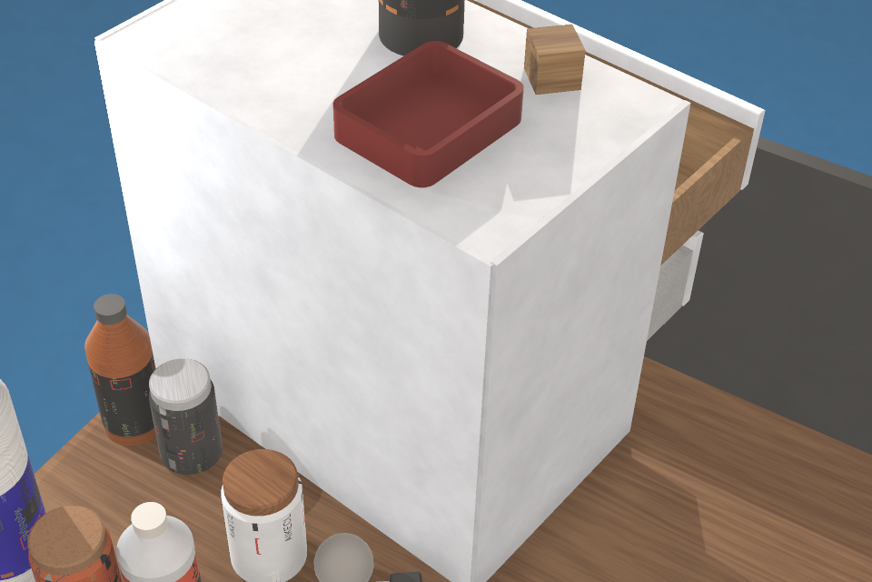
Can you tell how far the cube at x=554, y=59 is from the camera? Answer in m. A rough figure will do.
1.1
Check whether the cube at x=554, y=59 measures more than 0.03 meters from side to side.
Yes.
